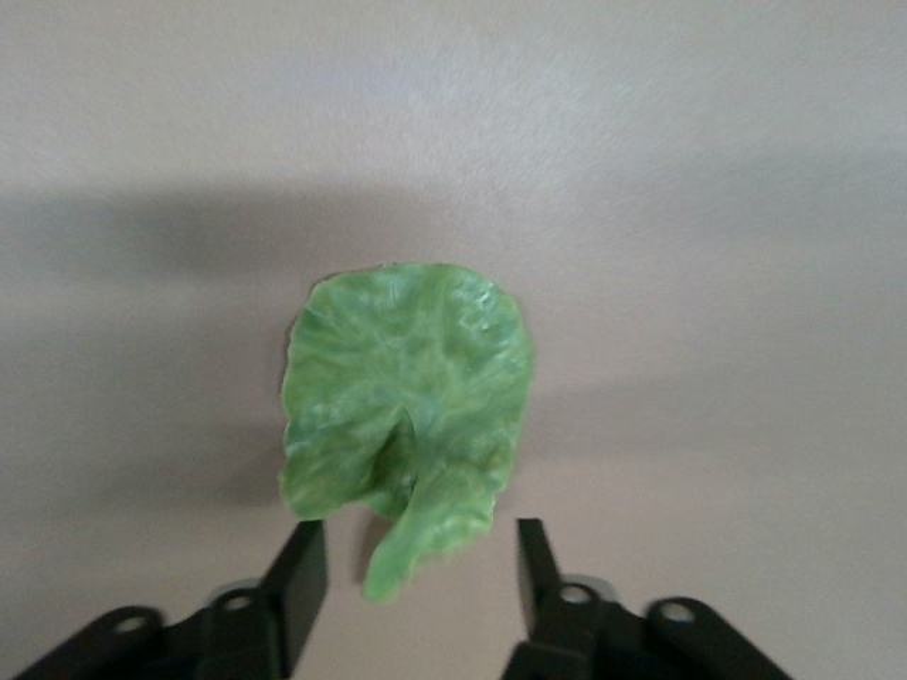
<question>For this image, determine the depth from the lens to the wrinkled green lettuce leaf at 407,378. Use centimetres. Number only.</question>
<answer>19.4</answer>
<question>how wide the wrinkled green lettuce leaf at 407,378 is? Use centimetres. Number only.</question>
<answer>8.5</answer>
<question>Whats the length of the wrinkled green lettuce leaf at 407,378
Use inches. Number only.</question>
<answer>5.1</answer>
